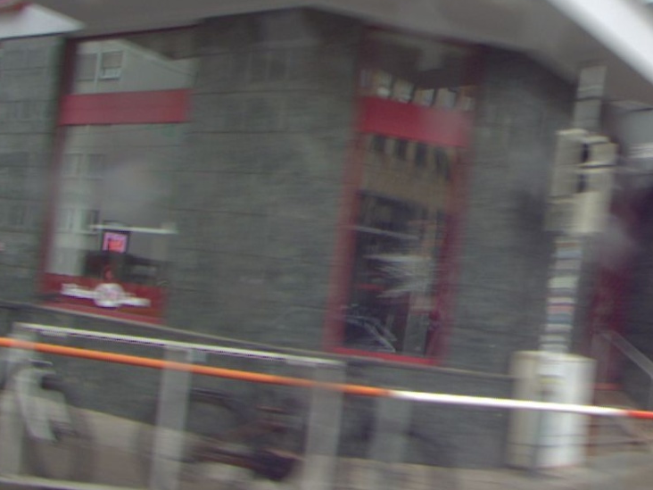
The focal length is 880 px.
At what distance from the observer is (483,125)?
26.6 feet

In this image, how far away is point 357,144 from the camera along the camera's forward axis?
8.23 meters

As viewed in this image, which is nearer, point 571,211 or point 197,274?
point 571,211

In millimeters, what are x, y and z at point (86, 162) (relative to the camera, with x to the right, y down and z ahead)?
(-2661, -868, 11298)

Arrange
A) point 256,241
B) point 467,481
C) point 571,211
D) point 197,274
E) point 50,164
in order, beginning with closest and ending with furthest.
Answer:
1. point 467,481
2. point 571,211
3. point 256,241
4. point 197,274
5. point 50,164

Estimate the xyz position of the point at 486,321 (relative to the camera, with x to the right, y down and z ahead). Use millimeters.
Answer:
(1449, 656, 7966)

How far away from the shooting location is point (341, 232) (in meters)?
8.11

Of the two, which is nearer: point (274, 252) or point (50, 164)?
point (274, 252)

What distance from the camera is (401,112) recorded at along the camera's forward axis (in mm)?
8280

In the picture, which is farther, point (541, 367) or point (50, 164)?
point (50, 164)

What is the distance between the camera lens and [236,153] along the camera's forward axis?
28.3 feet

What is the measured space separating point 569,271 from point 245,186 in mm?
3055

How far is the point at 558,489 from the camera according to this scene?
23.4ft

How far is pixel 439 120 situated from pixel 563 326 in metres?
2.14

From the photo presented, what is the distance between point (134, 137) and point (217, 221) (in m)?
9.24

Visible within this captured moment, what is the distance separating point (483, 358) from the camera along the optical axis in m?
7.95

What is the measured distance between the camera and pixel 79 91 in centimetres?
1081

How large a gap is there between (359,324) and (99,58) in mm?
5103

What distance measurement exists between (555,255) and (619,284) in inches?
125

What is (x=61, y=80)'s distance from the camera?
1098 centimetres

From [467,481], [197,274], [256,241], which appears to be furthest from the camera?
[197,274]

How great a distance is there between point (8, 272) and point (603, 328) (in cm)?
730

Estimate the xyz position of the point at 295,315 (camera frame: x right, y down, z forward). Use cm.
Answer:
(-25, 60, 801)
